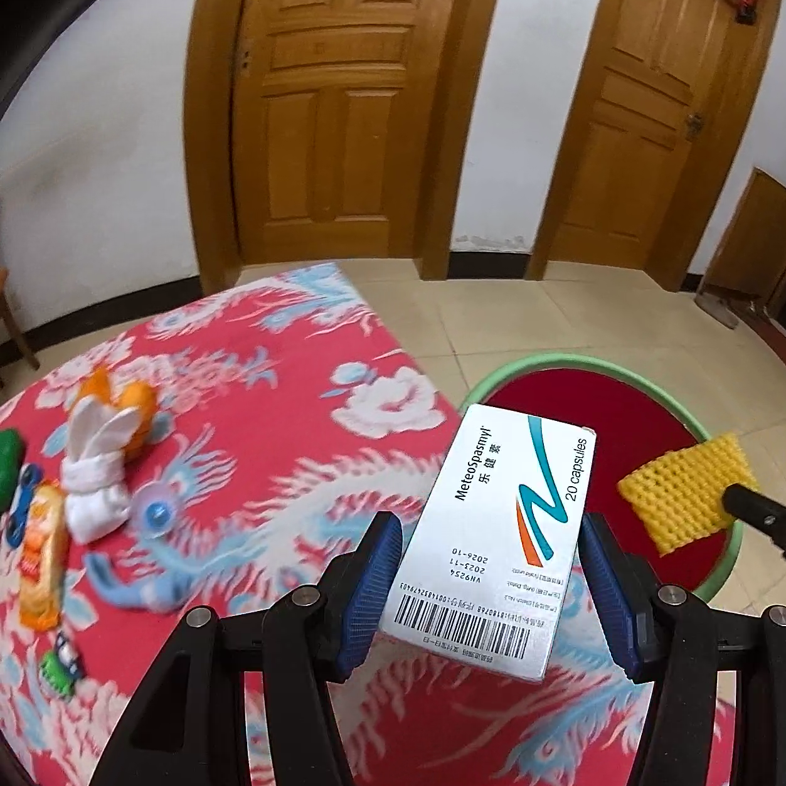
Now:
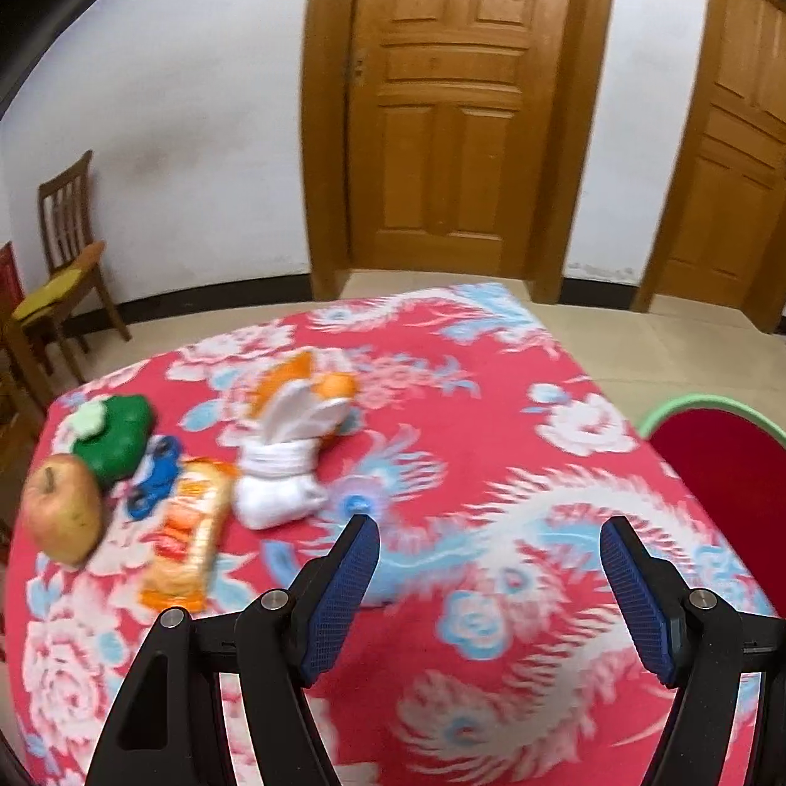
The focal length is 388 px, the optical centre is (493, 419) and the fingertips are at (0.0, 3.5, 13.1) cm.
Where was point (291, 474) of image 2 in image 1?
[98, 488]
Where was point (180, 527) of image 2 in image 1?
[33, 549]
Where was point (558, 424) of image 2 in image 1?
[356, 405]
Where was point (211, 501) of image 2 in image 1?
[50, 521]
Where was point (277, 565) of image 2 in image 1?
[92, 576]
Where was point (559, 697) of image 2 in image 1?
[348, 711]
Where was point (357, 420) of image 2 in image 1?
[168, 425]
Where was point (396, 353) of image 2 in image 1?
[214, 351]
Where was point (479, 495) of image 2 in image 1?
[262, 492]
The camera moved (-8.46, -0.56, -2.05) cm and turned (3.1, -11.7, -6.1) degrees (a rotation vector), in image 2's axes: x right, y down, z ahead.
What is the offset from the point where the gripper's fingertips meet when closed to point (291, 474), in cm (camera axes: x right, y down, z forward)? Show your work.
Same point in image 1: (98, 488)
Lens distortion: too large to triangulate
Estimated depth ≈ 18.6 cm
Right of the camera ≈ -10.8 cm
Down from the camera ≈ 2.9 cm
From the fingertips = (right, down, depth) − fingertips = (-10.8, 2.9, 18.6) − (0.0, 3.5, 13.1) = (-10.8, -0.6, 5.5) cm
Between the fingers? no
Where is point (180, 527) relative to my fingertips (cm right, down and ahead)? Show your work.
Same point in image 1: (33, 549)
Lens distortion: too large to triangulate
Estimated depth ≈ 15.9 cm
Right of the camera ≈ -17.6 cm
Down from the camera ≈ 6.1 cm
From the fingertips = (right, down, depth) − fingertips = (-17.6, 6.1, 15.9) − (0.0, 3.5, 13.1) = (-17.6, 2.6, 2.8) cm
Between the fingers? no
